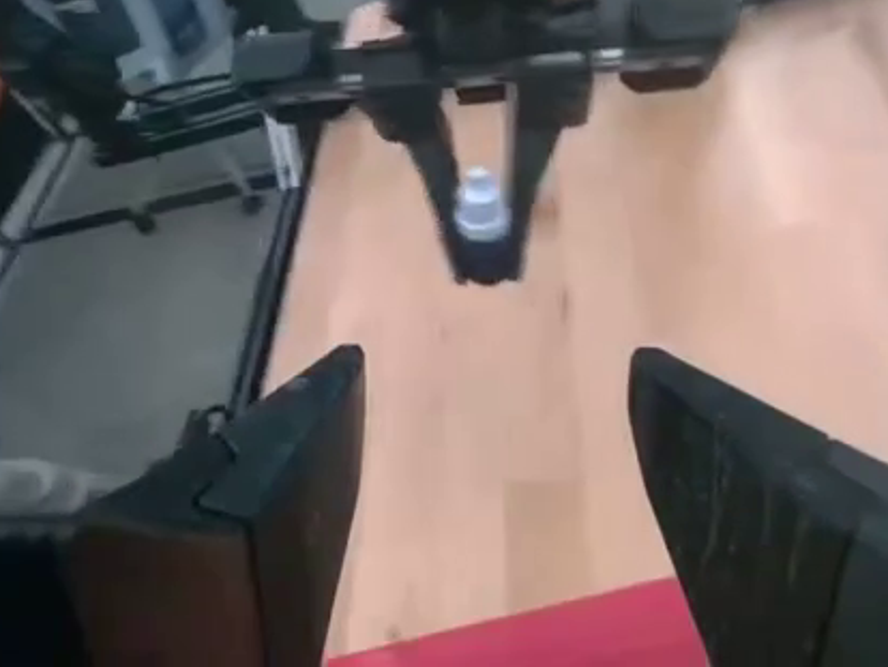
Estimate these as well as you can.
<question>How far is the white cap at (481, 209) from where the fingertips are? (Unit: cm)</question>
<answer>14.9</answer>
